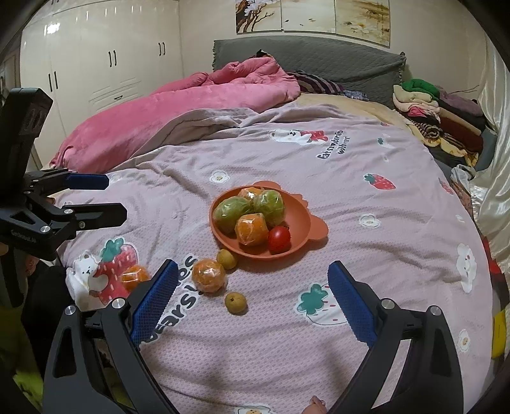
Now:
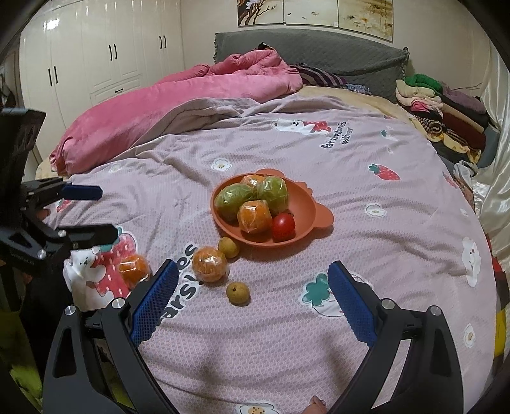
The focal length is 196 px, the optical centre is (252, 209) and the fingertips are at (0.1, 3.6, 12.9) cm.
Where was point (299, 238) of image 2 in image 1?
[294, 250]
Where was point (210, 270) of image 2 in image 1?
[209, 281]
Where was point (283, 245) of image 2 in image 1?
[279, 257]
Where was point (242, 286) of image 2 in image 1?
[240, 296]
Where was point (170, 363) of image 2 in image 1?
[172, 368]
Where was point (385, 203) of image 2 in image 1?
[380, 213]
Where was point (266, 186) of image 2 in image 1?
[262, 199]
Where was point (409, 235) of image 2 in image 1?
[403, 244]
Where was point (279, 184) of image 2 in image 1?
[275, 197]
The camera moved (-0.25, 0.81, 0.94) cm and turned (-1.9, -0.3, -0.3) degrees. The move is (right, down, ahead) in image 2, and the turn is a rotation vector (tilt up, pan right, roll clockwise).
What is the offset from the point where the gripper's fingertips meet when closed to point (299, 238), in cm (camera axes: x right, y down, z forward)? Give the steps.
Match in image 1: (294, 250)
Lens distortion: small
With the camera's turn undone = (294, 250) rotated by (1.9, 0.3, 0.3) degrees = (295, 244)
Shift in y = 244 − 238 = 6 px, too small to triangulate
Depth by eye ≈ 20.4 cm
Right of the camera = (x − centre x) × depth ÷ focal length = (299 − 252) × 20.4 ÷ 196 = 4.9 cm
Down from the camera = (y − centre y) × depth ÷ focal length = (238 − 209) × 20.4 ÷ 196 = 3.0 cm
Offset = (right, down, depth) − fingertips = (4.9, 3.0, 20.4) − (0.1, 3.6, 12.9) = (4.8, -0.6, 7.5) cm
Is that point where the fingertips would close? no
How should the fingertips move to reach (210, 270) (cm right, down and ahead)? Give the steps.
Match in image 1: (209, 281)
Lens distortion: small
With the camera's turn undone = (209, 281) rotated by (1.9, 0.3, 0.3) degrees = (210, 273)
Shift in y = 273 − 270 = 3 px, too small to triangulate
Depth by eye ≈ 18.8 cm
Right of the camera ≈ -4.2 cm
Down from the camera ≈ 6.1 cm
Offset = (right, down, depth) − fingertips = (-4.2, 6.1, 18.8) − (0.1, 3.6, 12.9) = (-4.3, 2.5, 5.9) cm
Is that point where the fingertips would close? no
